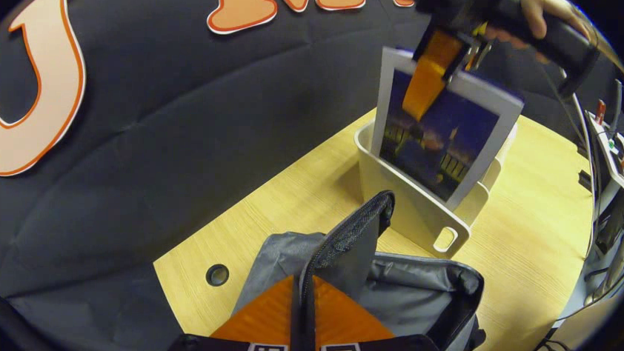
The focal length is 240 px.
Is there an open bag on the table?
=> Yes, there is.
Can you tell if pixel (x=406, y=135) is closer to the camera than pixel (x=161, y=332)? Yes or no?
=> yes
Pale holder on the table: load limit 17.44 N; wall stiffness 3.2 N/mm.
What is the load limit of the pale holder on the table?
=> The load limit of the pale holder is 17.44 N.
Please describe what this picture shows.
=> The picture shows a wooden table bearing an open dark grey bag and a pale holder, above which another gripper with an orange finger is handling a flat item with a dark blue picture and a white border, while a black cloth with large orange-edged letters hangs behind.
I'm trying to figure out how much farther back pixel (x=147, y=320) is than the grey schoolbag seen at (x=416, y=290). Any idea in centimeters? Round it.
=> 7 cm
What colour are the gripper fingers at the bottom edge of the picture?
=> The gripper fingers are orange.
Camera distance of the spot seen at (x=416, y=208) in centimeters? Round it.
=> 34 cm
